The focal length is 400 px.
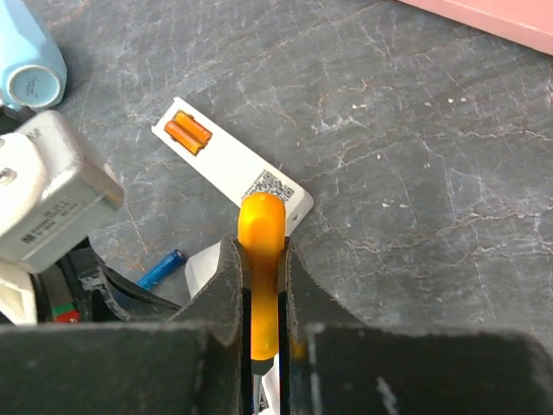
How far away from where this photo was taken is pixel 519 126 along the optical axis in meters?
0.224

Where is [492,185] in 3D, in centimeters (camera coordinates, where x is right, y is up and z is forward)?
(12.0, 1.2, 22.0)

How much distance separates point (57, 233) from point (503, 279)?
0.674ft

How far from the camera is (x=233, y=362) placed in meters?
0.079

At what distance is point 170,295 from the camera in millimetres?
284

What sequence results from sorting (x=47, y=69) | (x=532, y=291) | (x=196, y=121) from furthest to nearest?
(x=47, y=69), (x=196, y=121), (x=532, y=291)

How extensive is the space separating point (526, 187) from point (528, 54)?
0.085m

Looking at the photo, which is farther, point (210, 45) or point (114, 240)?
point (210, 45)

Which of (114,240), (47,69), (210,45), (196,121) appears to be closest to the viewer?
(196,121)

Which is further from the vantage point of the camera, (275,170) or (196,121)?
(196,121)

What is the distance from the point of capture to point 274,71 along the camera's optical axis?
30.9cm

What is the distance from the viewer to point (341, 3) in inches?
11.93

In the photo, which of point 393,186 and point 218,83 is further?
point 218,83

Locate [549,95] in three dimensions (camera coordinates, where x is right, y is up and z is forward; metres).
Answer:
(0.154, 0.063, 0.222)

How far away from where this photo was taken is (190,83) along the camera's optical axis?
1.128ft

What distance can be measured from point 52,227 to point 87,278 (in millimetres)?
43

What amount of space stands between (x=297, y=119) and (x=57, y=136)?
0.187m

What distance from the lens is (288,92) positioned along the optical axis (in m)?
0.297

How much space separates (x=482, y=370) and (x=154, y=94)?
370mm

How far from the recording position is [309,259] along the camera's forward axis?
25.0 centimetres

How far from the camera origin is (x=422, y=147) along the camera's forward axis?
9.55 inches

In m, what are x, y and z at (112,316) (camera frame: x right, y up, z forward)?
(-0.073, -0.048, 0.175)

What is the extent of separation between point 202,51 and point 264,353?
28.6 cm
